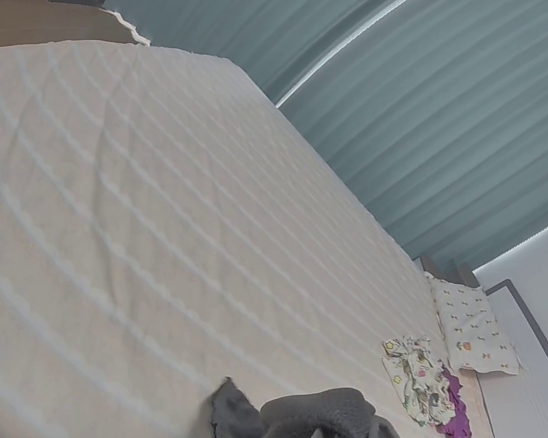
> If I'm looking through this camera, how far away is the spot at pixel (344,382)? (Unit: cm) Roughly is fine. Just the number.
50
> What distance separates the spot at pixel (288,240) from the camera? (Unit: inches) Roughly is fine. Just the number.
28
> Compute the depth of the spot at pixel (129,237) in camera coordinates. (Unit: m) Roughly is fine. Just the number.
0.42
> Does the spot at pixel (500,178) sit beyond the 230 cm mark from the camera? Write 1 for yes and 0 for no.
0
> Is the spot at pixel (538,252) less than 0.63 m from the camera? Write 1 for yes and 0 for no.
0
